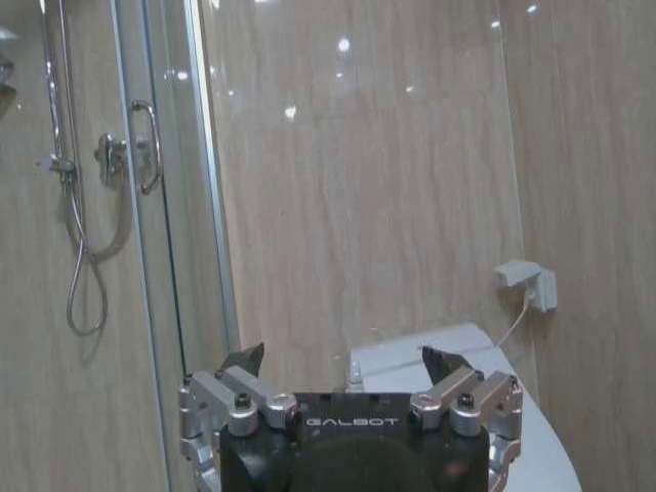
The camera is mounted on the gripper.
in the picture how much farther away pixel (64,193) is than the lid near (481,359)
(Unit: centimeters)
That's about 33.6 cm.
Where along the depth axis is pixel (129,432), counting from the camera? (Unit: centimeters)
Estimated at 112.6 cm.
camera to pixel (331,306) distance pls
(Unit: centimeters)
116.5 cm, roughly.
Given pixel (68,218) and pixel (639,236), return the one closer to the camera.
Pixel (639,236) is closer.
